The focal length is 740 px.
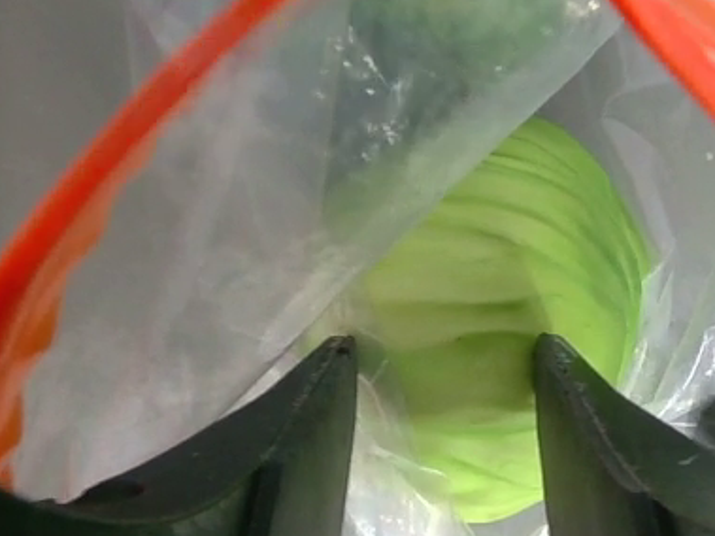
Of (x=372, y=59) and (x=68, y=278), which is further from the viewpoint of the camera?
(x=68, y=278)

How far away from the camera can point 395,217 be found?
15.3cm

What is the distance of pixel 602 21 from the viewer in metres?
0.162

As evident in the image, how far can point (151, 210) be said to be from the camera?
206mm

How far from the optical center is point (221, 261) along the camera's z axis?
0.656 feet

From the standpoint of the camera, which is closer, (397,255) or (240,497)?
(240,497)

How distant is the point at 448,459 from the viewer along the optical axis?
0.504 feet

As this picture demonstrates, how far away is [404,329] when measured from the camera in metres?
0.150

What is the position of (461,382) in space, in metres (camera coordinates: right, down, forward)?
(0.021, 0.023, 0.150)

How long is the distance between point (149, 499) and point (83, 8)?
0.158m

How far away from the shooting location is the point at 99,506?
7.0cm

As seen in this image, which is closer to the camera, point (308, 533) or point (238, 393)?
point (308, 533)

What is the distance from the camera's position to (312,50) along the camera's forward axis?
178 millimetres

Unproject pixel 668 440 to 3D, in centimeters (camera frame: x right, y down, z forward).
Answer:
(3.9, 2.2, 8.9)

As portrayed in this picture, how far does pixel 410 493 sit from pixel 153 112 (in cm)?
11.8

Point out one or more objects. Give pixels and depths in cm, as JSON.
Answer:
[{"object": "pale green cabbage", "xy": [532, 276], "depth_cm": 14.5}, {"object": "red-orange zip strip", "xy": [110, 165], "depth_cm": 20.5}]

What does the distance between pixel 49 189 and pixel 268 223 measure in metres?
0.063

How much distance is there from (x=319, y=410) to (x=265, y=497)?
0.031 meters
